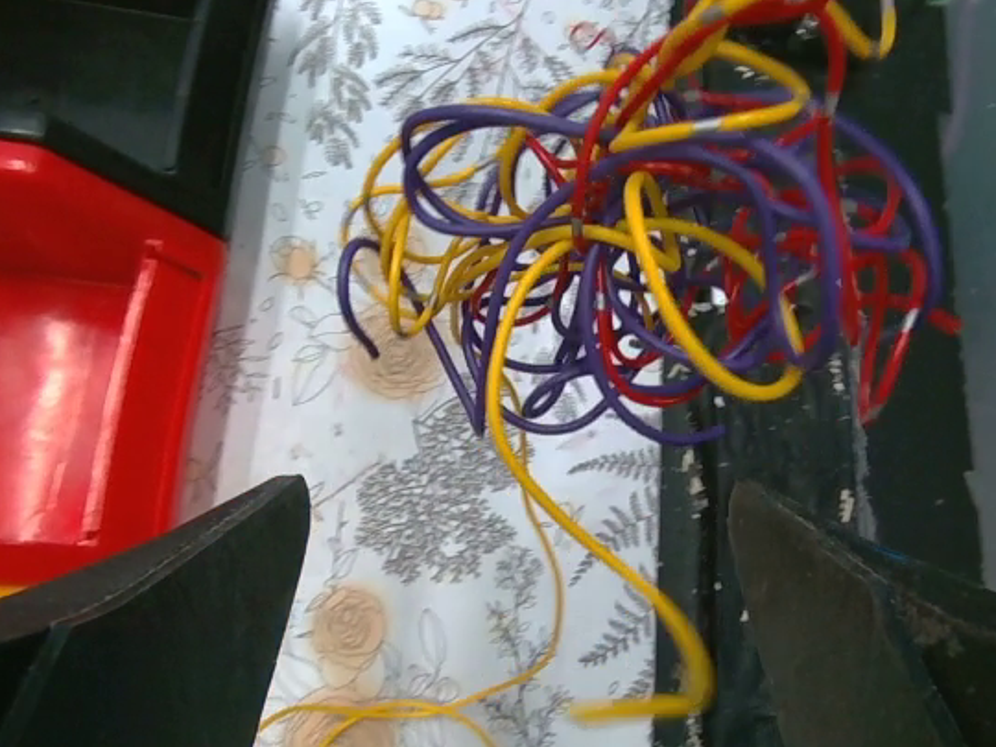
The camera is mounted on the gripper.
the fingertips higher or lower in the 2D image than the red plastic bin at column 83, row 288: lower
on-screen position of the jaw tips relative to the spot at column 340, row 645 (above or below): above
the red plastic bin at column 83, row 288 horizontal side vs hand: left
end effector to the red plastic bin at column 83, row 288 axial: 4.8 inches
